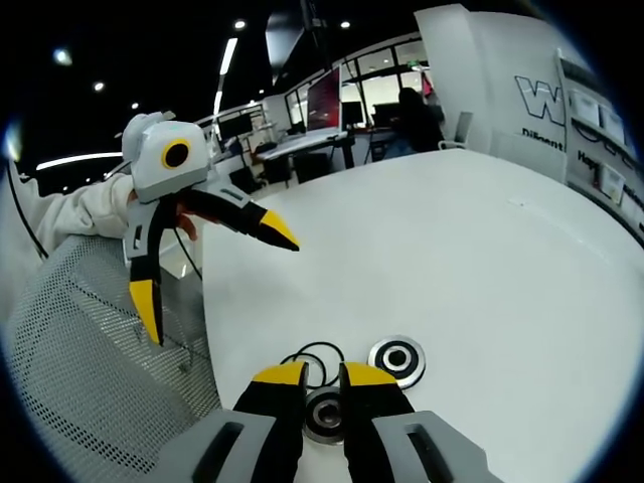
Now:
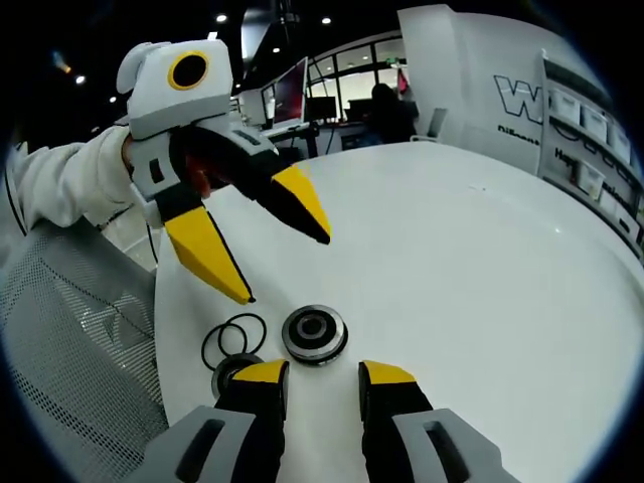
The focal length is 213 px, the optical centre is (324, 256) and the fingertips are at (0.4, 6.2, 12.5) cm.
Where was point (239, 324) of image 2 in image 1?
[314, 354]
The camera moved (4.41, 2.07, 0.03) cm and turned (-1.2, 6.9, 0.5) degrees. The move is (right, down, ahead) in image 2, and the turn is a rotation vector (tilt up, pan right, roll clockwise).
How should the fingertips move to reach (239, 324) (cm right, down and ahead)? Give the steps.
In image 1: (314, 354)
Lens distortion: too large to triangulate
Estimated depth ≈ 16.6 cm
Right of the camera ≈ -7.2 cm
Down from the camera ≈ 5.8 cm
Offset = (right, down, depth) − fingertips = (-7.2, 5.8, 16.6) − (0.4, 6.2, 12.5) = (-7.6, -0.4, 4.1) cm
Would closing now pinch that exact spot? no
